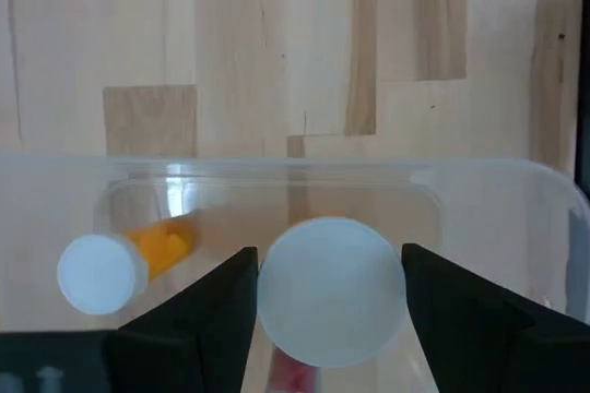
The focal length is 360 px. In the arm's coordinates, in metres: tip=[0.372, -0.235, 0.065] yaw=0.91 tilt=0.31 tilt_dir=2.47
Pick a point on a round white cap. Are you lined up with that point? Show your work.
Round white cap: pixel (330, 295)
Where the gripper would land: (328, 261)
Gap right in the picture ≈ 0.000 m
Gap up in the picture ≈ -0.008 m
Picture right, in the arm's axes = (cos(yaw), sin(yaw)) = (cos(0.91), sin(0.91)) = (0.614, 0.790)
Picture up, in the arm's axes = (-sin(yaw), cos(yaw)) = (-0.790, 0.614)
Move = gap right · picture right + gap up · picture up = 0.000 · (0.614, 0.790) + (-0.008) · (-0.790, 0.614) = (0.006, -0.005) m
New position = tip + move = (0.372, -0.235) + (0.006, -0.005) = (0.378, -0.240) m
Distance to move = √(0.006² + (-0.005)²) = 0.008 m
Lined up (within 0.02 m)? 0.008 < 0.02, so yes
